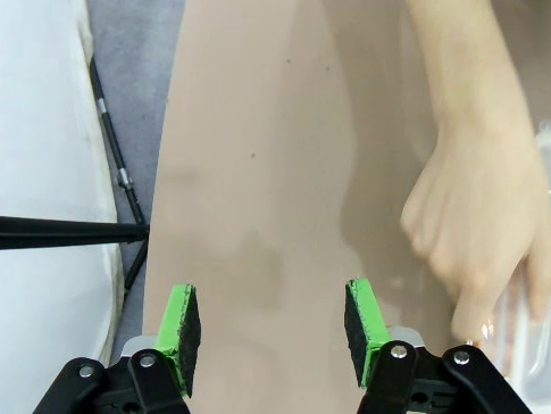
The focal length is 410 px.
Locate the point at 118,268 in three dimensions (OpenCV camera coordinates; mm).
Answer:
(-460, 183, 1144)

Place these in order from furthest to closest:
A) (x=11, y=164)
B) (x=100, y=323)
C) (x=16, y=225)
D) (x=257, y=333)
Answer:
(x=100, y=323) > (x=11, y=164) > (x=16, y=225) > (x=257, y=333)

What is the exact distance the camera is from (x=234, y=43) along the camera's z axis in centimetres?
33.1

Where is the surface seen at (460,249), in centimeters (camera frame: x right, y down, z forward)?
(10.7, 2.5, 22.2)

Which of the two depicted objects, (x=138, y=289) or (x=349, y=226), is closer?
(x=349, y=226)

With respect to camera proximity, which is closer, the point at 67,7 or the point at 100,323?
the point at 100,323

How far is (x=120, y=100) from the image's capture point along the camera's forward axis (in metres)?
1.21

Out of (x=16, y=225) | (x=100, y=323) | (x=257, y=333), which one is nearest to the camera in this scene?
(x=257, y=333)

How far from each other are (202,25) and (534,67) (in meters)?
0.32

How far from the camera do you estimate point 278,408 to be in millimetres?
318

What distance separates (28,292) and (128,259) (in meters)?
0.46

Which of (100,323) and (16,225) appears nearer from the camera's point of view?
(16,225)

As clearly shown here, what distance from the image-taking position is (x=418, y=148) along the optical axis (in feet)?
1.07

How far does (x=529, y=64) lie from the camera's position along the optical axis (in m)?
0.33

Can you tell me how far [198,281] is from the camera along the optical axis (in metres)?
0.32

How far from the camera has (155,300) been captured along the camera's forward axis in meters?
0.32

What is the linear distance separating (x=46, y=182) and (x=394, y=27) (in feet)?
2.70

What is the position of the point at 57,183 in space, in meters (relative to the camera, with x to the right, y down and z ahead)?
(-0.523, -0.053, 0.894)

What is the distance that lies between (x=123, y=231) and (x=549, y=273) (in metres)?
0.79

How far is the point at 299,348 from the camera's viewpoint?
1.052 ft

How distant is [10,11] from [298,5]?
2.876ft

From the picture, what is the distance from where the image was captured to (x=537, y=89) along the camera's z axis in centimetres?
32.7

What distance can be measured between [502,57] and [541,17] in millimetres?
219
